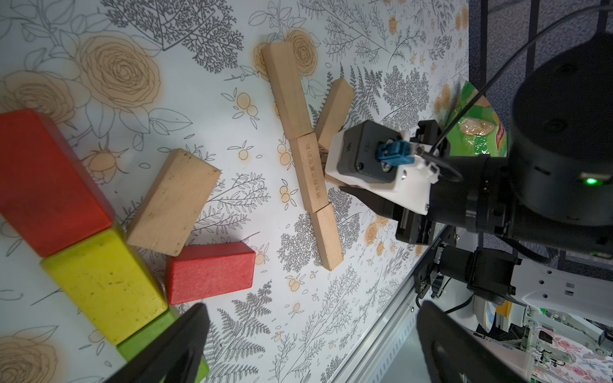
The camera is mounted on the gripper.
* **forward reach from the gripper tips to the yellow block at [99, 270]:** 2.2 centimeters
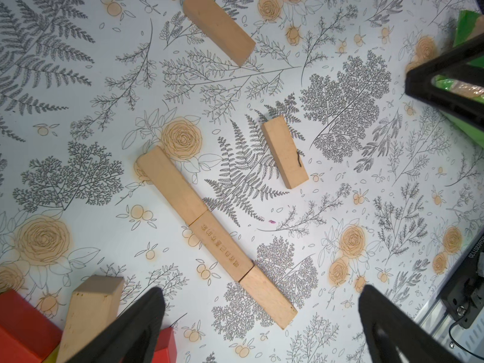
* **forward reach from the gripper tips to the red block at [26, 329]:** 3.3 centimeters
